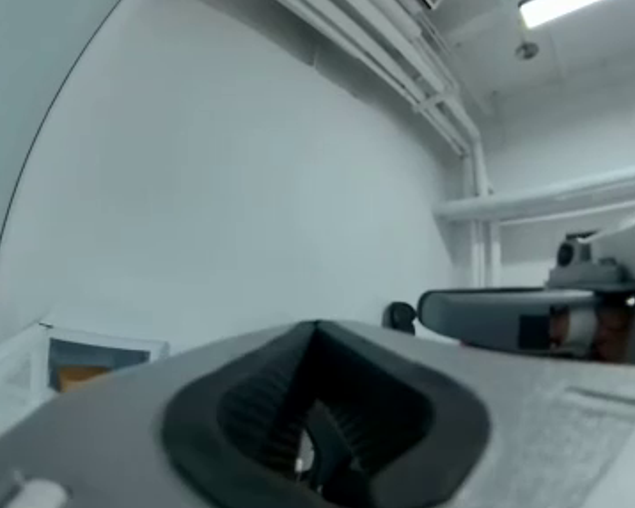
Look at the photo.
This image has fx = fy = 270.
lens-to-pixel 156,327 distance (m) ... 1.06
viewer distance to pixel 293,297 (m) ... 1.57
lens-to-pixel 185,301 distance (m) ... 1.14
